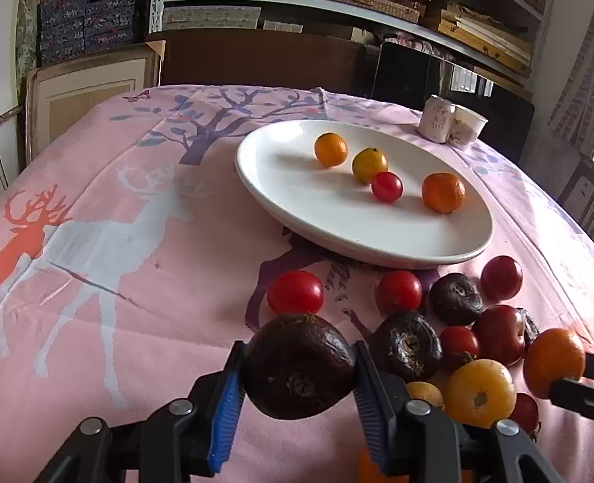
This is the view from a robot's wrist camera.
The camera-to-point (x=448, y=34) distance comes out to 1028 mm.
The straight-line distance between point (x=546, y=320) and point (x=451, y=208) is 147 mm.
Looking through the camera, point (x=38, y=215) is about 204 mm away.
